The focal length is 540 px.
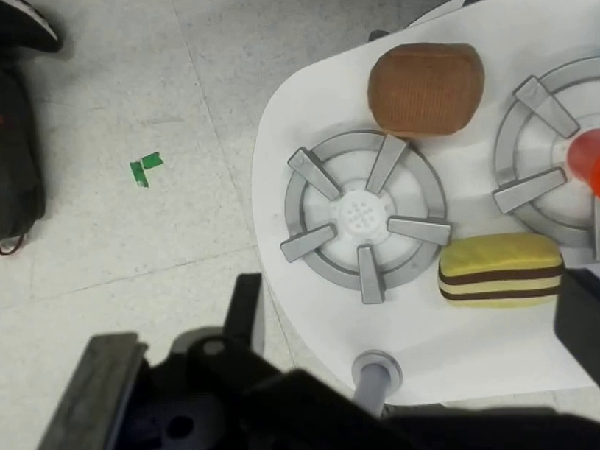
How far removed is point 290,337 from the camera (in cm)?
104.3

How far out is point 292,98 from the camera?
441mm

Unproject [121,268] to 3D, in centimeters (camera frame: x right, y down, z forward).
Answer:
(-37.1, 9.1, 113.2)

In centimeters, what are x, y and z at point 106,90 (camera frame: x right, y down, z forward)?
(-36.6, -25.5, 103.9)

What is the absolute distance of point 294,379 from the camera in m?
0.094

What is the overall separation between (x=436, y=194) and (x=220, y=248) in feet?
2.257

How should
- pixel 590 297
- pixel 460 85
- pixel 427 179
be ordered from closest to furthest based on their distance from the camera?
pixel 590 297 < pixel 460 85 < pixel 427 179

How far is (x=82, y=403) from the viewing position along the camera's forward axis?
0.308 feet

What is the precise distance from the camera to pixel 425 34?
15.54 inches

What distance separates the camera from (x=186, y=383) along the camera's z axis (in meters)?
0.111

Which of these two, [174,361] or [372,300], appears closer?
[174,361]

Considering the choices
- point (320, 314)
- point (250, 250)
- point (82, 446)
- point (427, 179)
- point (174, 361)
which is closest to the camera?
point (82, 446)

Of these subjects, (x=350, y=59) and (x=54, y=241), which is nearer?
(x=350, y=59)

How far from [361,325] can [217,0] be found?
67.6 cm

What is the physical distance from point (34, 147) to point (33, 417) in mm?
671

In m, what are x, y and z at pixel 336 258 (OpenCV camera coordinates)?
(0.031, 0.028, 0.449)

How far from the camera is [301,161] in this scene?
422 mm

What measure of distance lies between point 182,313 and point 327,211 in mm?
741

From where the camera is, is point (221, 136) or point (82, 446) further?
point (221, 136)

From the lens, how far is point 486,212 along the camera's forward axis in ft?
1.335

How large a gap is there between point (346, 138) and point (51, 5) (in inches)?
34.00

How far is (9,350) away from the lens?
1.300 meters

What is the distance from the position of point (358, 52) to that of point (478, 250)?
0.174m
